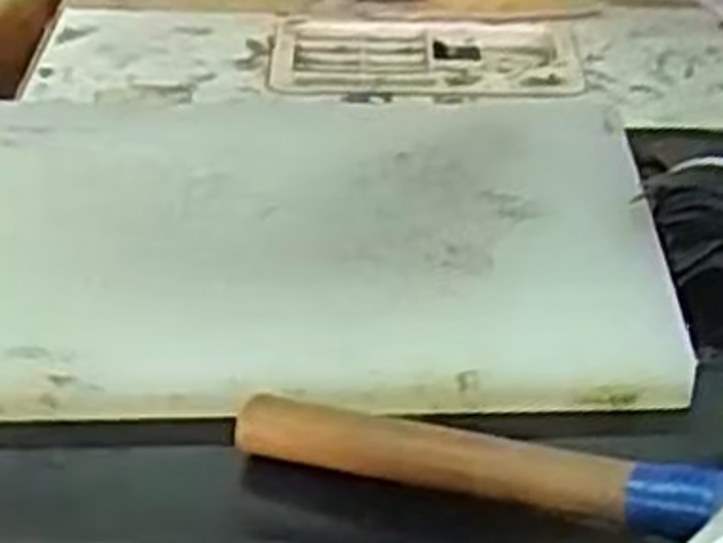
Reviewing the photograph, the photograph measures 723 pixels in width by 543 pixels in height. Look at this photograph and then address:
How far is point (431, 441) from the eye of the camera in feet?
1.366

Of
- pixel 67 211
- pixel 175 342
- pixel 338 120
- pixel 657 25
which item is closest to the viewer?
pixel 175 342

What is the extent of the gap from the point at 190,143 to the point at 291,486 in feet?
0.656

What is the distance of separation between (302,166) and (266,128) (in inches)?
1.75

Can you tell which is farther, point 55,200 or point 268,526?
point 55,200

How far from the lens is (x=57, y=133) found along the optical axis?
0.582 metres

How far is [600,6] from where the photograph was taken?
27.61 inches

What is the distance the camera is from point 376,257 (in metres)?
0.494

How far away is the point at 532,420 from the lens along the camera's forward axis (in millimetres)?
445

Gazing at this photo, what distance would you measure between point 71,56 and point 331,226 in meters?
0.224

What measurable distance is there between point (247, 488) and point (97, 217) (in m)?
0.146

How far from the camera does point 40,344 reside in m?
0.456

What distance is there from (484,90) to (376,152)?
0.351 feet

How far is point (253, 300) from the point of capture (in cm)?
48.1

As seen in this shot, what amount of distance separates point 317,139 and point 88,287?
0.127m

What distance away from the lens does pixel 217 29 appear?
2.226ft

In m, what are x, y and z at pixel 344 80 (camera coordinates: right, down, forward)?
(-0.008, -0.090, 0.642)

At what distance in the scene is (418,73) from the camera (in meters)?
0.650

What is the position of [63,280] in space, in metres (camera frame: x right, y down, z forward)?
(-0.104, 0.003, 0.490)

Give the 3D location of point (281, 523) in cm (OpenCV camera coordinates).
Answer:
(-2.4, 7.5, 40.5)

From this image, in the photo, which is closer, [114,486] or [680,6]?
[114,486]

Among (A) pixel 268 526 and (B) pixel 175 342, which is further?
(B) pixel 175 342

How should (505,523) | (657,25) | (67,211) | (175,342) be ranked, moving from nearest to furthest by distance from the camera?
(505,523) → (175,342) → (67,211) → (657,25)
